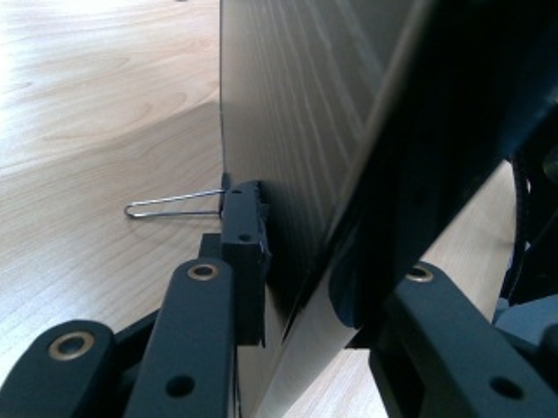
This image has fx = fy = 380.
- the surface at 354,397 vs the black binder clip seen at 244,248 nearer: The black binder clip seen at 244,248.
- the surface at 102,61 vs the surface at 201,310 nearer: The surface at 201,310.
- the surface at 211,168 vs the surface at 27,246 nearer: The surface at 27,246.
